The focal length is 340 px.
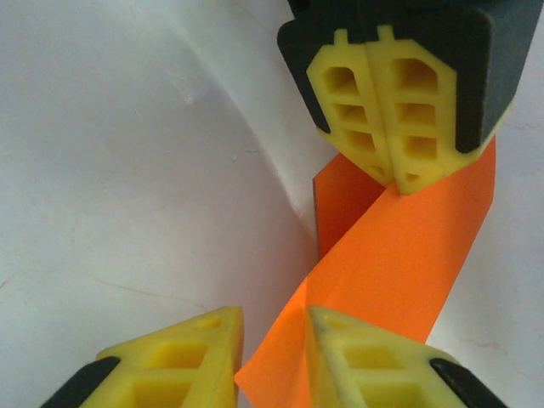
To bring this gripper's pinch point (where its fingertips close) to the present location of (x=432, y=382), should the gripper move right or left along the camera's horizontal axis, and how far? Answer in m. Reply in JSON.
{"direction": "right", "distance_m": 0.026}

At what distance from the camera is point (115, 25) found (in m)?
0.145

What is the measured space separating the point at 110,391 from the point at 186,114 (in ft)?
0.385

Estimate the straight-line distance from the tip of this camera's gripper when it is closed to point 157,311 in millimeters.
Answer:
50

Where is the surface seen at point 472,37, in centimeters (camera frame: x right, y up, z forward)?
(3.9, 3.2, 6.4)

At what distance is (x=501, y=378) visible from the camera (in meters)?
0.183

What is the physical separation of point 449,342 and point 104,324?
166mm

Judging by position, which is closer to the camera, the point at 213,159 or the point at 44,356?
the point at 44,356

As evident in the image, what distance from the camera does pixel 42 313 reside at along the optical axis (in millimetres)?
106

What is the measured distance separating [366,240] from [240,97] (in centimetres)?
9.2

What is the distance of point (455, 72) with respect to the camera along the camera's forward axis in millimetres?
72

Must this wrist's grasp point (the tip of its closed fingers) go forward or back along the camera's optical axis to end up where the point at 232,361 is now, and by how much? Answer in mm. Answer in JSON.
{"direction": "back", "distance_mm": 19}

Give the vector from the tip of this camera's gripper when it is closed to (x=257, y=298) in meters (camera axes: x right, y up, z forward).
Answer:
(-0.007, -0.005, 0.043)

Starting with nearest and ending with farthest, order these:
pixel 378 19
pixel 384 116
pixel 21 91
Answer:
pixel 378 19 < pixel 384 116 < pixel 21 91

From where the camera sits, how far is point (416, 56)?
0.243ft

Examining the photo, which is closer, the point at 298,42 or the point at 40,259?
the point at 298,42

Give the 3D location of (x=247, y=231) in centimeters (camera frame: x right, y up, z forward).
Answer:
(-1.0, -1.2, 14.4)

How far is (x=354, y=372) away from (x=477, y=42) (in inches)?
2.64

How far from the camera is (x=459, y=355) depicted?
0.175 meters

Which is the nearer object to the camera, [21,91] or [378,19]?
[378,19]

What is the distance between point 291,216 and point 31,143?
0.349 feet

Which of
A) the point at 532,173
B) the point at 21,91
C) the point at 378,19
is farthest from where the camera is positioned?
the point at 532,173

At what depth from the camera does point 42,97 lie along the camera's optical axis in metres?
0.124

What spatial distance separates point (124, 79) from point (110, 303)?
0.299 ft

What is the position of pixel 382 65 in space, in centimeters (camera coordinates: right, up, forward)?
(2.7, 3.4, 8.1)

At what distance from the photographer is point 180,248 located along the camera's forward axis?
130mm

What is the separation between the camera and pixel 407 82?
0.083 metres
